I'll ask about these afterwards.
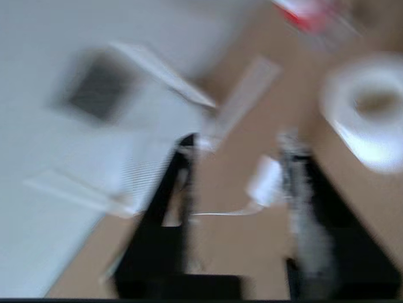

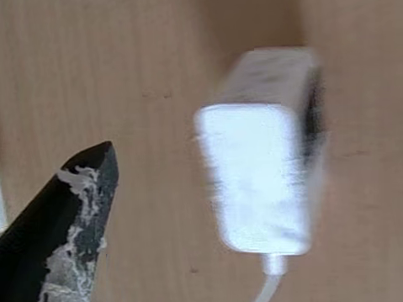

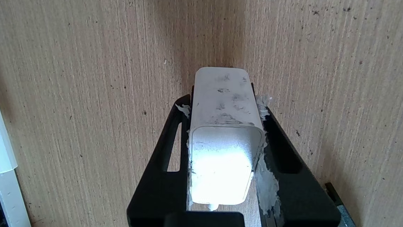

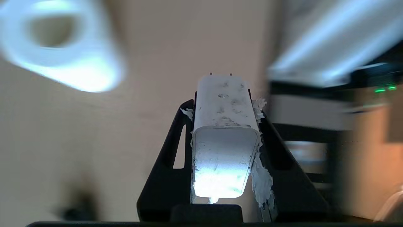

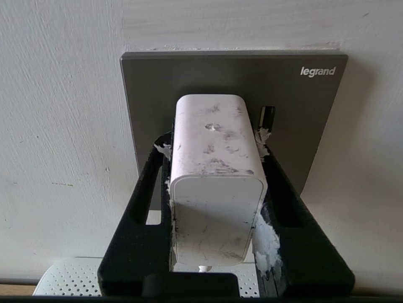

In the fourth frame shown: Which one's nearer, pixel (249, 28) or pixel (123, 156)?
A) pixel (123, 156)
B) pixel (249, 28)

A

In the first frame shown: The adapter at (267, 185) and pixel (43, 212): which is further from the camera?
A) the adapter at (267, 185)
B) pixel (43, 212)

B

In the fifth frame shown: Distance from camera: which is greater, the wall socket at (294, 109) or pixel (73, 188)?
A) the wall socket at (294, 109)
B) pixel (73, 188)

B

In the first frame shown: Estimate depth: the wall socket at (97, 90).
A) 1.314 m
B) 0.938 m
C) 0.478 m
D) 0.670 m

C

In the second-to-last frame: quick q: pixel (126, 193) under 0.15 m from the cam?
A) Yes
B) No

B

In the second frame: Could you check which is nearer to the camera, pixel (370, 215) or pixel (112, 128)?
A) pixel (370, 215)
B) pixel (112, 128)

A

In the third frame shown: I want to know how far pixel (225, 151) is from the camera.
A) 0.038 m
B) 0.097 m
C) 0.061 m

B

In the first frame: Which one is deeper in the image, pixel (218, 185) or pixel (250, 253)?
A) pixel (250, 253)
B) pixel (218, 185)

B

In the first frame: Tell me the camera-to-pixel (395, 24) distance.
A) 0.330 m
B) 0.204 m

A

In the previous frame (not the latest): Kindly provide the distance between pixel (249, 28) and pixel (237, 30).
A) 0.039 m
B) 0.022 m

B

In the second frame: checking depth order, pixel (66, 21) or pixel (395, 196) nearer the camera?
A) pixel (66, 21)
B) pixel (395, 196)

B

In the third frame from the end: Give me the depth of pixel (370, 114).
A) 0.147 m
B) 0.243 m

A

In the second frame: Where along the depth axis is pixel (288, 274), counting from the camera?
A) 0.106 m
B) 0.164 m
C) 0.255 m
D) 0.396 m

C

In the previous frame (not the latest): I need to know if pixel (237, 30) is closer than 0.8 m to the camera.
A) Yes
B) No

A

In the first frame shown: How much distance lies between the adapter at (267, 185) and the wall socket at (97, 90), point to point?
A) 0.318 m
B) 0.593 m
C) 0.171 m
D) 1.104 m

A

